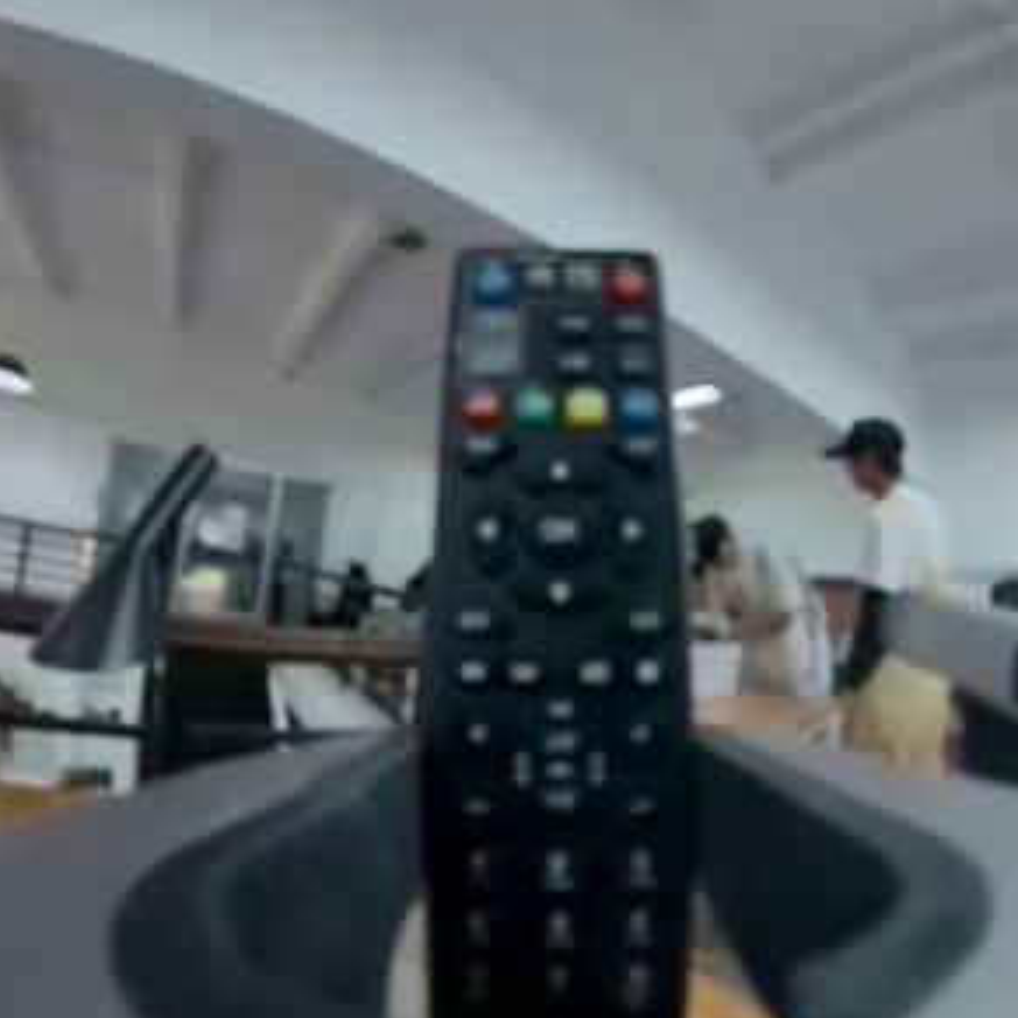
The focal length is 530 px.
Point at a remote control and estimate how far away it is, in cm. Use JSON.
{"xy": [557, 718], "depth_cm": 9.1}
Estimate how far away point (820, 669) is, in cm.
193.7
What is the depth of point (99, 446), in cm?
396.8
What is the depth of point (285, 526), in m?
5.209
